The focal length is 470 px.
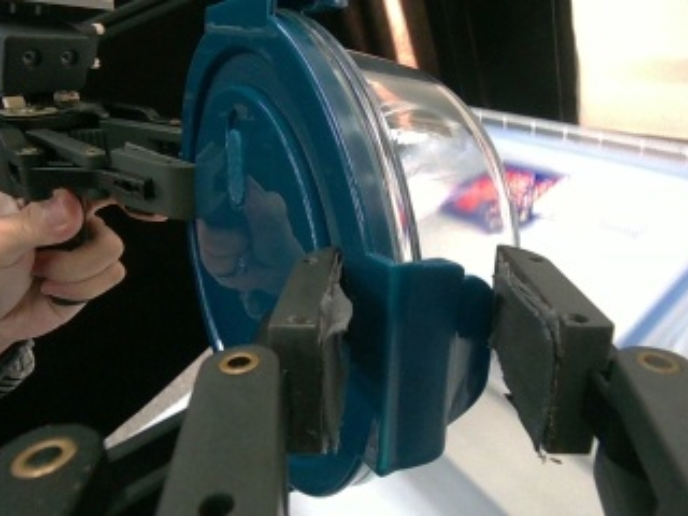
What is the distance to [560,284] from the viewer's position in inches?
3.22

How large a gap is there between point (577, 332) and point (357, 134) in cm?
5.9

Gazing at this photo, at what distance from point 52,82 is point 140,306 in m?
1.040

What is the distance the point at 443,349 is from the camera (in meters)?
0.099

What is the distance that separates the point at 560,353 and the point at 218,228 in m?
0.158

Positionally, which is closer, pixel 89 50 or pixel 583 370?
pixel 583 370

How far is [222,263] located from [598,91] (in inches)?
71.36

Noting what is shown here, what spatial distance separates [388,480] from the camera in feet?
1.399

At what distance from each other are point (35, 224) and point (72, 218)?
1.5cm

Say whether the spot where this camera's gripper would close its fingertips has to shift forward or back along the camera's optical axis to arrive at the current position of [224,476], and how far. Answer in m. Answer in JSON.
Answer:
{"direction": "back", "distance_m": 0.064}

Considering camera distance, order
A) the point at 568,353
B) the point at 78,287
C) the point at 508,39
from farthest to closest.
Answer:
the point at 508,39 → the point at 78,287 → the point at 568,353

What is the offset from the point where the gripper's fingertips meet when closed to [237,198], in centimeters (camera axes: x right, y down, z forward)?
(-5.7, -2.9, 6.8)

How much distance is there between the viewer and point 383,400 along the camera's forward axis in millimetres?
100

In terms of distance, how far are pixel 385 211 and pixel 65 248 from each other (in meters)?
0.217

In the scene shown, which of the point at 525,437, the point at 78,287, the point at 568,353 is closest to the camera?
the point at 568,353

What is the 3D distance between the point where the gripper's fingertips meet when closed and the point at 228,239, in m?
0.106

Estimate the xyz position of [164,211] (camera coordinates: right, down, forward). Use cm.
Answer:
(-7.4, -1.9, 19.9)

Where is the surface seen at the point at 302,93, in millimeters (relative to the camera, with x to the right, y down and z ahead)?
(-10, -39, 111)

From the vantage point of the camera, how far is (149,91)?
108.3cm

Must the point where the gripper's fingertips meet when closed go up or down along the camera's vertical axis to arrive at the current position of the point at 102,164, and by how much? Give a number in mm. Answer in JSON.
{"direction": "up", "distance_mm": 45}

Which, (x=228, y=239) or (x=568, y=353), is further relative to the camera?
(x=228, y=239)

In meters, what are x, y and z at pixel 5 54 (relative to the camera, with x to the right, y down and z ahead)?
(-0.153, -0.092, 0.222)

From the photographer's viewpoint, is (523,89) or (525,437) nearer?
(525,437)

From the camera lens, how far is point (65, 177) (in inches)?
7.63

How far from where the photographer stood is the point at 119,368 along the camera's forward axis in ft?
4.053

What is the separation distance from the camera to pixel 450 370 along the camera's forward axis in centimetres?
10.5

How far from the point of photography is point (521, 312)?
8.5 centimetres
